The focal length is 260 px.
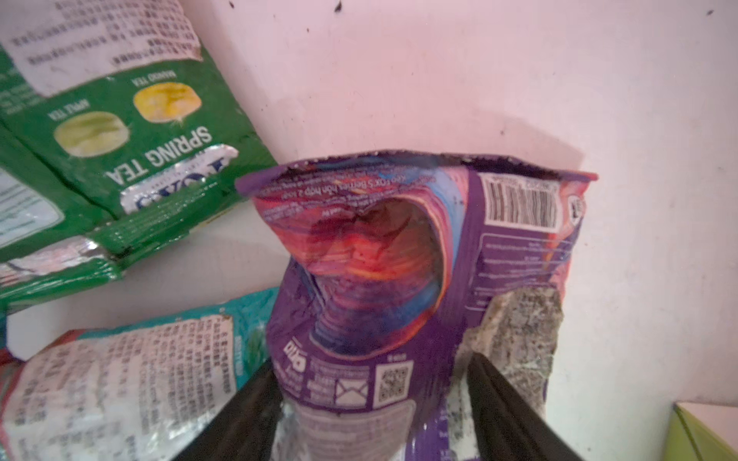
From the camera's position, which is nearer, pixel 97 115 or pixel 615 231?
pixel 97 115

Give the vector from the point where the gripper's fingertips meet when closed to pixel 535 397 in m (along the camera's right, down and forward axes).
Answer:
(0.066, 0.014, 0.008)

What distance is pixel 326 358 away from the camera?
0.239 ft

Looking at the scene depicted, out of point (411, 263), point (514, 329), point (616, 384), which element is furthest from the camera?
point (616, 384)

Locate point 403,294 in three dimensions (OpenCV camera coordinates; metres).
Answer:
(0.010, 0.018, 0.075)

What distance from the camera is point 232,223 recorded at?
11.5 centimetres

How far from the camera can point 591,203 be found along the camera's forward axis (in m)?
0.11

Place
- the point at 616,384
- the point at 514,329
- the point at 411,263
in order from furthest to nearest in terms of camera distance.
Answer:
the point at 616,384 > the point at 514,329 > the point at 411,263

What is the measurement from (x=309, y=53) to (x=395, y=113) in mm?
41

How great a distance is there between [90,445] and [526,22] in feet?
0.69

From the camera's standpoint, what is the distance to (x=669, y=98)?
108 mm

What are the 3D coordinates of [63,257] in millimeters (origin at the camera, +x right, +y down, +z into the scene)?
(-108, 10, 91)

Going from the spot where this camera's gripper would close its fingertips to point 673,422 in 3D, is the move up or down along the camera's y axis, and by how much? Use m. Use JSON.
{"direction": "down", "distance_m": 0.041}

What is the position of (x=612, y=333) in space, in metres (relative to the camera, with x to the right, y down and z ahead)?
(0.115, 0.048, 0.123)

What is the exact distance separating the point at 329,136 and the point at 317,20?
41 millimetres

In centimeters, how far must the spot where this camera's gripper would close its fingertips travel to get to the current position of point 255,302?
5.3

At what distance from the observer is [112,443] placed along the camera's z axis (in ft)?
0.28

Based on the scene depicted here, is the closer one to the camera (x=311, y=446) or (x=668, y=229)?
(x=311, y=446)

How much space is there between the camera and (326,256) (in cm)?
7.8

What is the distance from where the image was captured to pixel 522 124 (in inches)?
4.26

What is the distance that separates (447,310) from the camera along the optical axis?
8.0 centimetres

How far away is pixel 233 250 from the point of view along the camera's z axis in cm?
11.7

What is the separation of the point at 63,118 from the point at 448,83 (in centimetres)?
13.0

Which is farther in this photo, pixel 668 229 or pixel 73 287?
pixel 668 229

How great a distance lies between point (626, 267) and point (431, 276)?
107mm

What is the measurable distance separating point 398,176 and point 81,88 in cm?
9.8

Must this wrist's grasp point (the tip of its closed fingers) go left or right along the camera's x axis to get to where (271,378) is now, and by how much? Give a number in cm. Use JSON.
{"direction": "left", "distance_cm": 3.0}
